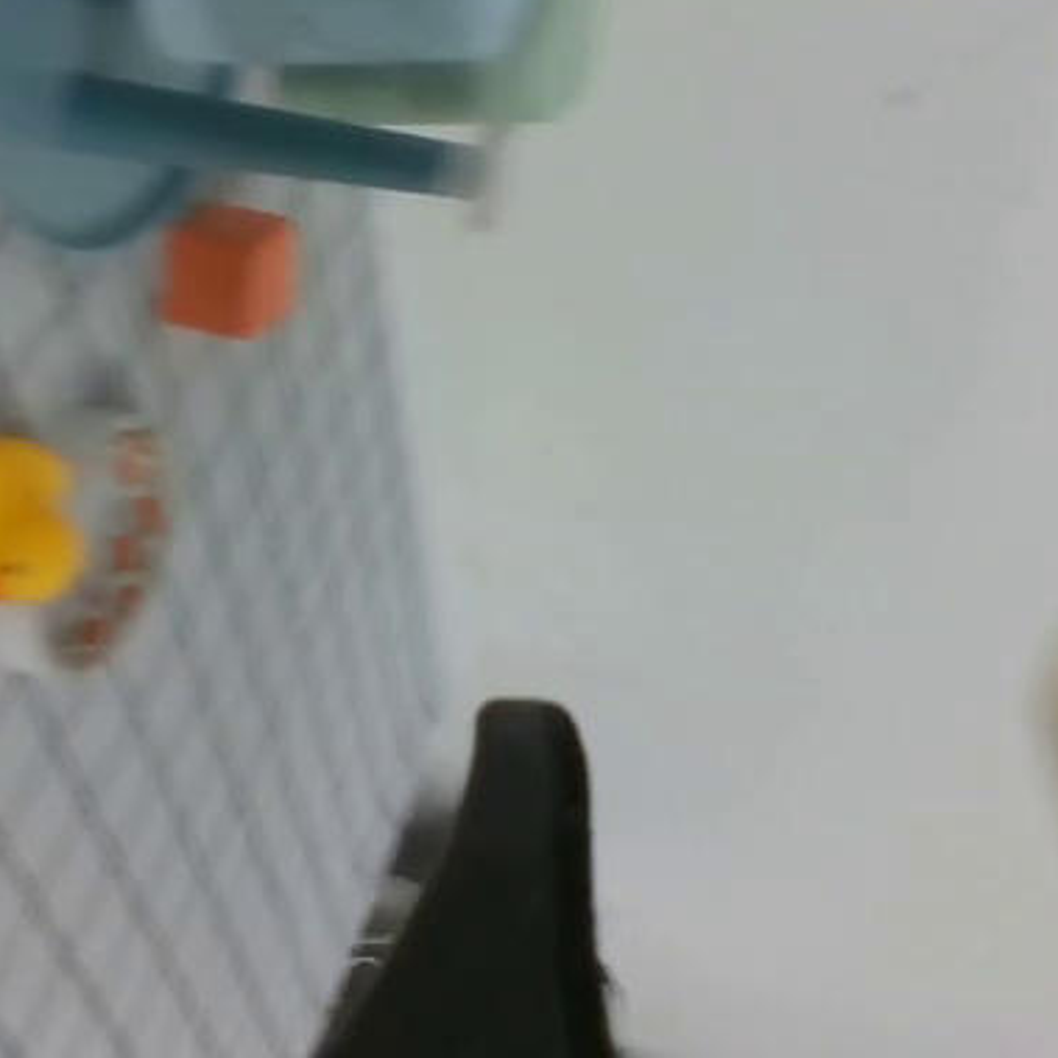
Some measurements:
Query: Determine whether the orange cube at [230, 255] is narrower than 0.07 metres. Yes or no?
Result: yes
Query: depth of the orange cube at [230, 255]
I need it in m.
Result: 0.55 metres
